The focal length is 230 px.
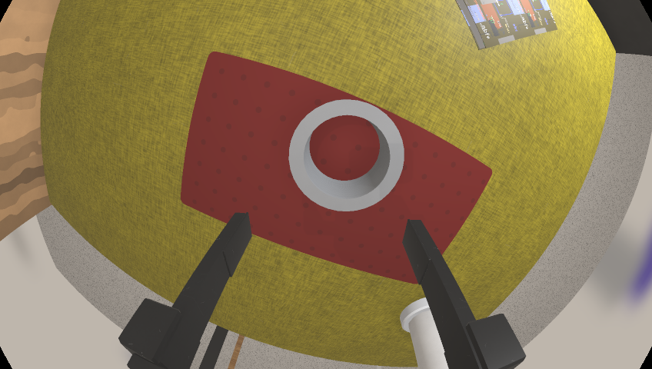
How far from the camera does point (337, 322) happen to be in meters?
0.352

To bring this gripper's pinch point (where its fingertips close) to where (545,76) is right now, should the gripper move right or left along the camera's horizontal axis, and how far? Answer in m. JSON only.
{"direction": "right", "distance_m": 0.309}

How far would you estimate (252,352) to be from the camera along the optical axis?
73.37 inches

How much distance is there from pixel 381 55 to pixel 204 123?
21.0 centimetres

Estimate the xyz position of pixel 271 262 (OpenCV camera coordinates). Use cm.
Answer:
(-7.7, 11.1, 30.3)

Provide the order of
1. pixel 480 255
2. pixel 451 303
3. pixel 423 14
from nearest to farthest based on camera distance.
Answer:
1. pixel 451 303
2. pixel 423 14
3. pixel 480 255

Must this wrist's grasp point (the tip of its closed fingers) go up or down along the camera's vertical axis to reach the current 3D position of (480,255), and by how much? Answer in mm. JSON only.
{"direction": "down", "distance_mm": 88}

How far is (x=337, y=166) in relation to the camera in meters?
0.247

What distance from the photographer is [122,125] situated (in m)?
0.233

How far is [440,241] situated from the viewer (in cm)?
28.0

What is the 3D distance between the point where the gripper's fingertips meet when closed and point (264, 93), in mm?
167

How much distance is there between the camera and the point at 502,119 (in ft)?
0.708

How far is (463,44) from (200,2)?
12.18 inches

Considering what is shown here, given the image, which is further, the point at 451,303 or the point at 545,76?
the point at 545,76

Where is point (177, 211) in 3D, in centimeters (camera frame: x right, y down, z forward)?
(-21.6, 4.0, 28.0)

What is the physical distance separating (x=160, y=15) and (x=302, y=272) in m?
0.411

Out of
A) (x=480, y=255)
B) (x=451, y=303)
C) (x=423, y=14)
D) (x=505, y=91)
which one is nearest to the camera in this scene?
(x=451, y=303)

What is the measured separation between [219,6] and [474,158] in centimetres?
35.3

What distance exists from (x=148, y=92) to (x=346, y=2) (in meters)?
0.266

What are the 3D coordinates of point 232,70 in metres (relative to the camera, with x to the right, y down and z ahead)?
(-0.102, -0.124, 0.210)

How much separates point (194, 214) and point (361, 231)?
0.230 metres

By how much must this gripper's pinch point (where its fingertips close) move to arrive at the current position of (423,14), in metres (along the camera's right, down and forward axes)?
(0.104, -0.208, 0.053)

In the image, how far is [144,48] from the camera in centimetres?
19.4

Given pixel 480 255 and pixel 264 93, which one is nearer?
pixel 264 93

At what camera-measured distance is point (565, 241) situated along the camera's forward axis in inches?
49.49

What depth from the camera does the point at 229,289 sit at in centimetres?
33.3
